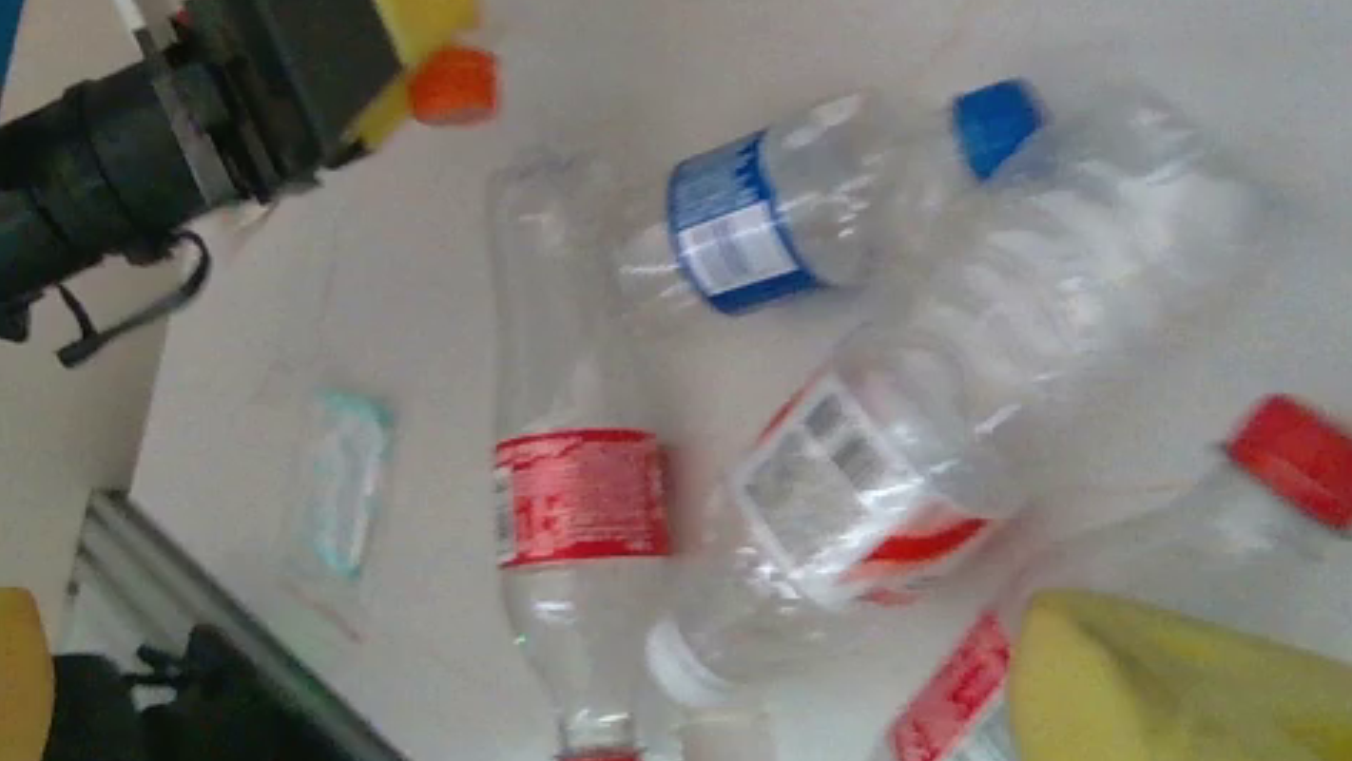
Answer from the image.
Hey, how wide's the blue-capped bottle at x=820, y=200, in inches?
2.2 in wide.
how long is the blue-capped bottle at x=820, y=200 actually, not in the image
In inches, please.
Roughly 5.7 in at its longest.
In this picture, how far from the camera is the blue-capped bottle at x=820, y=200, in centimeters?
The depth is 33.9 cm.
